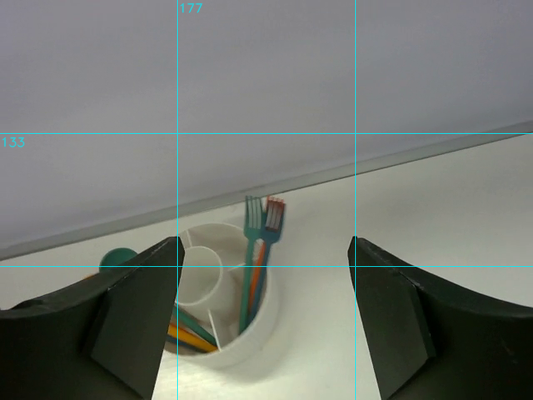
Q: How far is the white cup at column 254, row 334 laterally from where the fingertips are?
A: Left: 0.4 in
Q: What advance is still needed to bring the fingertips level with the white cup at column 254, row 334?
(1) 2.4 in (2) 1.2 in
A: 2
